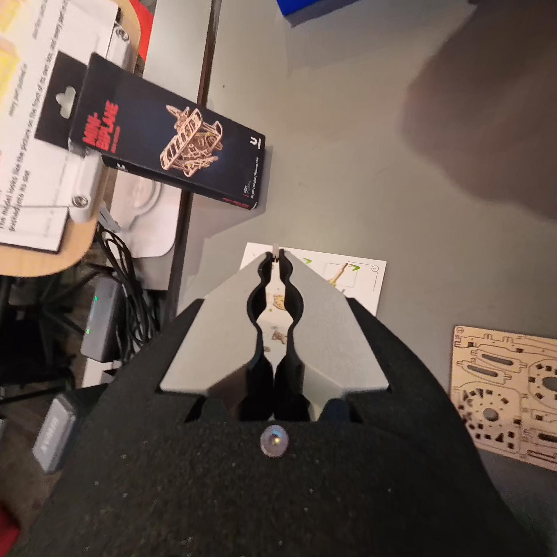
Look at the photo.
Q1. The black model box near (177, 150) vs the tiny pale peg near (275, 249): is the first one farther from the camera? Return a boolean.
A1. true

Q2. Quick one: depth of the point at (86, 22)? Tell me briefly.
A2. Somewhere near 242 millimetres.

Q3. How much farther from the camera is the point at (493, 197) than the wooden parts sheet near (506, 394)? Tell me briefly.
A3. 27 millimetres behind.

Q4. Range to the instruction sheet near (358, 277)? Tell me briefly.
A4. 238 millimetres, roughly.

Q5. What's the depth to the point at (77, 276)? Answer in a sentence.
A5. It's 1585 millimetres away.

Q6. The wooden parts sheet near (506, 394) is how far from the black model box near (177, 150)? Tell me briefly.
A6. approx 367 millimetres

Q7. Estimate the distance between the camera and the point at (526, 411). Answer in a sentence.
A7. The point at (526, 411) sits about 173 millimetres away.

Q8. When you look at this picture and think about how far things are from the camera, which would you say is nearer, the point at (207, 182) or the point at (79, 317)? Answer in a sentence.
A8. The nearer one is the point at (207, 182).

